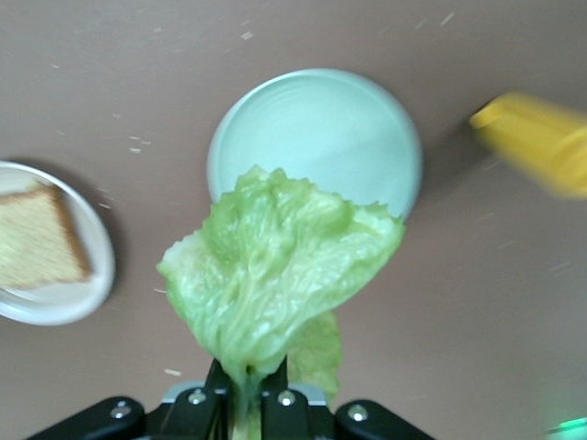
Tell me which of the spot at pixel column 7, row 16 and the lettuce leaf at pixel column 270, row 265 is more distant from the lens. Answer in a sentence. Answer: The spot at pixel column 7, row 16 lies farther out.
Distance of the spot at pixel column 76, row 168 from the lens? Tell me briefly. Answer: Approximately 44.9 centimetres.
Distance from camera to the spot at pixel column 322, row 297: does it exceed 32 centimetres? Answer: no
